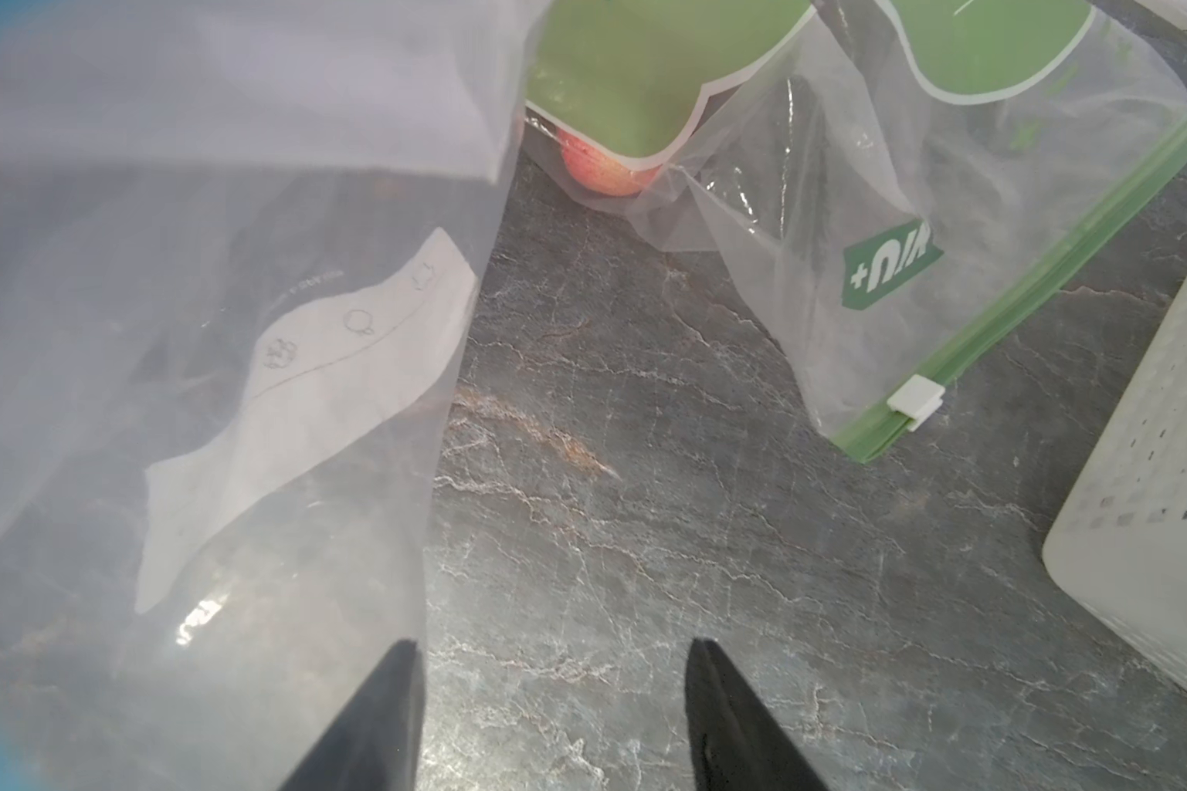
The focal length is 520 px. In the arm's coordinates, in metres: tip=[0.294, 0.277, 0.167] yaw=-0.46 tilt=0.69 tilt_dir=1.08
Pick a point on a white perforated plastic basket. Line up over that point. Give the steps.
White perforated plastic basket: at (1167, 542)
Where the gripper would land: (545, 574)
Offset right in the image ≈ 0.224 m
Offset up in the image ≈ 0.018 m
Image right, in the arm's axes = (cos(yaw), sin(yaw)) = (cos(-0.46), sin(-0.46)) = (0.896, -0.444)
Image up, in the arm's axes = (-sin(yaw), cos(yaw)) = (0.444, 0.896)
Move = offset right × image right + offset up × image up = 0.224 × (0.896, -0.444) + 0.018 × (0.444, 0.896) = (0.209, -0.083) m
Goal = tip + move = (0.294, 0.277) + (0.209, -0.083) = (0.503, 0.194) m
Length of the move = √(0.209² + (-0.083)²) = 0.225 m
Lined up already (within 0.02 m)? 0.225 ≥ 0.02, so no
